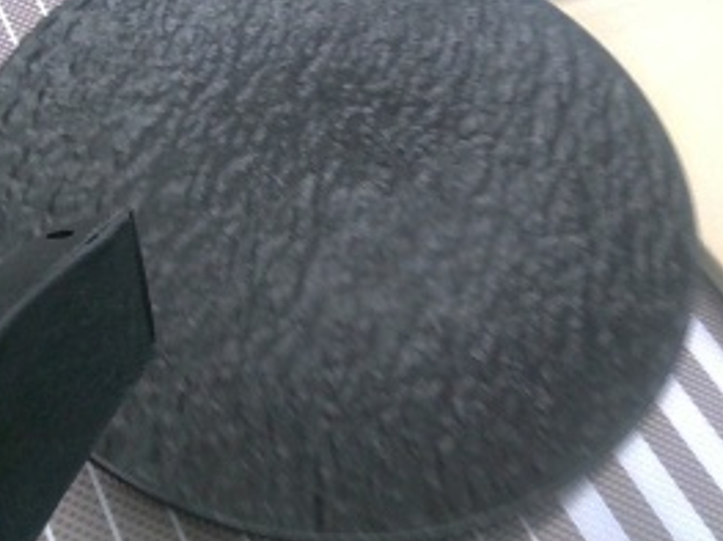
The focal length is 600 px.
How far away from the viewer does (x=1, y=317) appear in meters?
0.062

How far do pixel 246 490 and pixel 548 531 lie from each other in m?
0.080

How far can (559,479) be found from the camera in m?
0.138

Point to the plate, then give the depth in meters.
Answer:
(334, 232), 0.176 meters

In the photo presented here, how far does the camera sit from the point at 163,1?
20.1cm

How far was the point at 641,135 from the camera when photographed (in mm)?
195

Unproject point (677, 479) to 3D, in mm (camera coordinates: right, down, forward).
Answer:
(91, 60, 163)

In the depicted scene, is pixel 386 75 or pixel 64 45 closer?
pixel 64 45

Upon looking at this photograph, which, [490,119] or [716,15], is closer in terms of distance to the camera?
[490,119]

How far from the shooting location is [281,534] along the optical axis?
0.126 meters

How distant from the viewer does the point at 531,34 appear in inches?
8.49

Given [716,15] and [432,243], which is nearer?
[432,243]

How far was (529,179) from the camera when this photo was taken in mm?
188

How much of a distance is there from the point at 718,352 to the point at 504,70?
0.395 ft

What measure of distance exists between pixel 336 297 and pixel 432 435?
0.149 ft

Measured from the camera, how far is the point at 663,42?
0.247 metres

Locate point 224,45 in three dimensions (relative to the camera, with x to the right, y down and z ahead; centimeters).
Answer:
(-4.5, -7.4, 20.2)

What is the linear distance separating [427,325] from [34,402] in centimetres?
10.9
